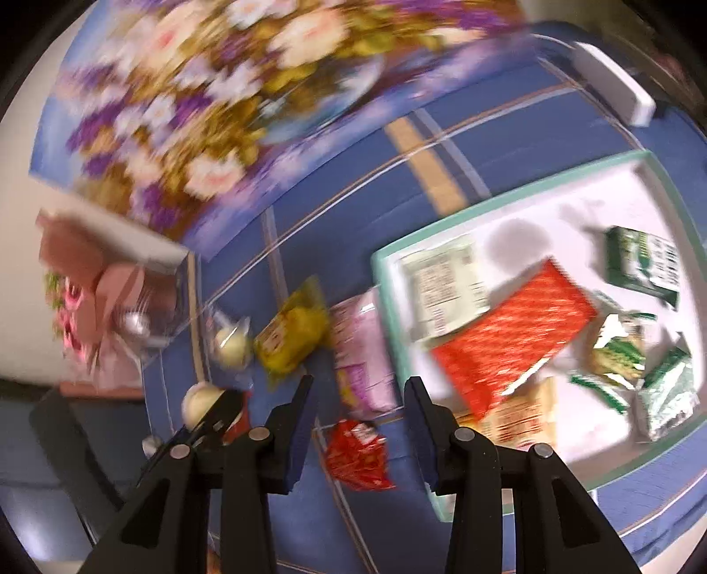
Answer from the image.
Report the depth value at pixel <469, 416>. About 0.168m.
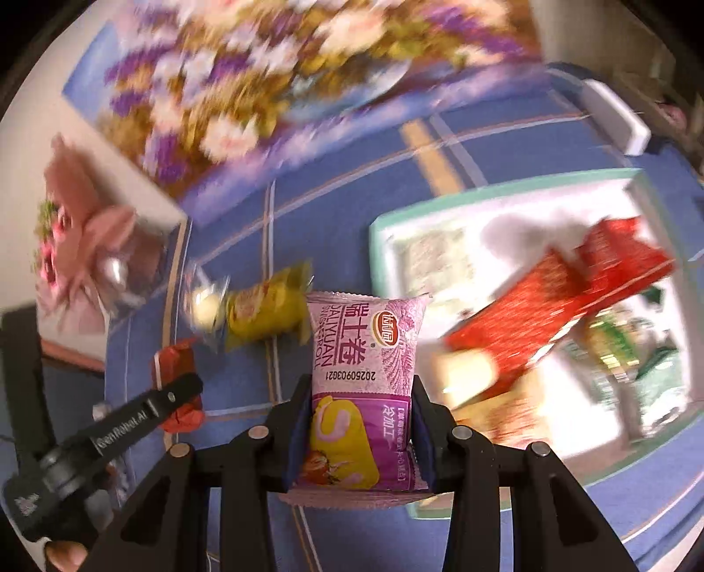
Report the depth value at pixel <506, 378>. About 0.160m.
